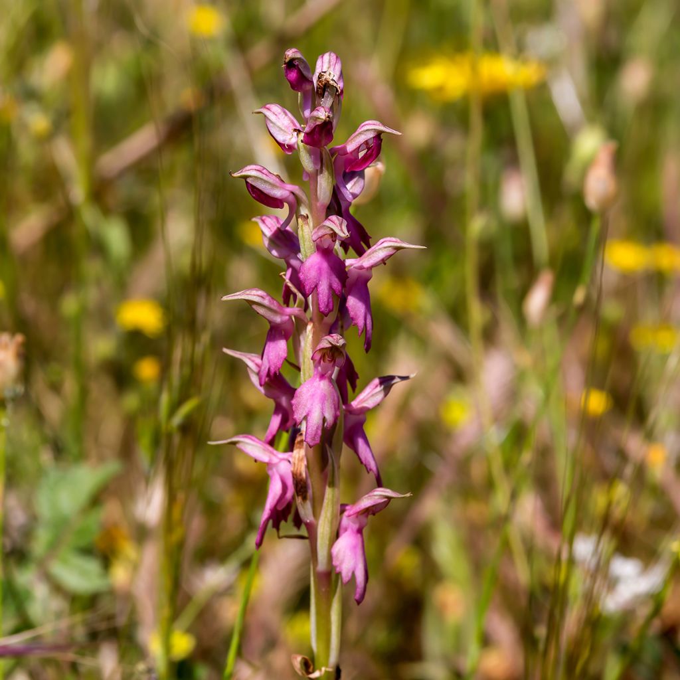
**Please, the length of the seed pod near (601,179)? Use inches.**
roughly 0.7 in

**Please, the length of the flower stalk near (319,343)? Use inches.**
roughly 4.7 in

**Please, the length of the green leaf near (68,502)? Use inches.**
roughly 1.2 in

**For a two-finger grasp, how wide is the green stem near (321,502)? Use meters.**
roughly 0.005 m

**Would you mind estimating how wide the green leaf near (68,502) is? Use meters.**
roughly 0.018 m

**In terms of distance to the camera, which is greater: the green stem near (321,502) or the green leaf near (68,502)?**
the green leaf

